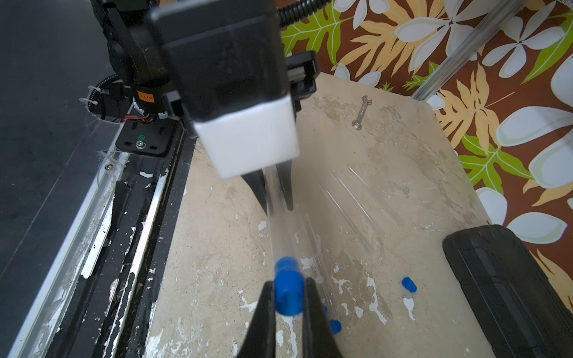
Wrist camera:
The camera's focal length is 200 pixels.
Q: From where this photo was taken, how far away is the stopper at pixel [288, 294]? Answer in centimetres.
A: 8.4 cm
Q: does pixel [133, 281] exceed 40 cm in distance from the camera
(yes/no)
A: No
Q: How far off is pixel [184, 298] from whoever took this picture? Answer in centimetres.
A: 25.4 cm
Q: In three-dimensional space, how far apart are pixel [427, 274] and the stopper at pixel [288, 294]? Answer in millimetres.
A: 407 mm
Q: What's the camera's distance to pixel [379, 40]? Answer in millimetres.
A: 584 mm
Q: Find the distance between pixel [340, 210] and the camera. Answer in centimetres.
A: 38.4 cm
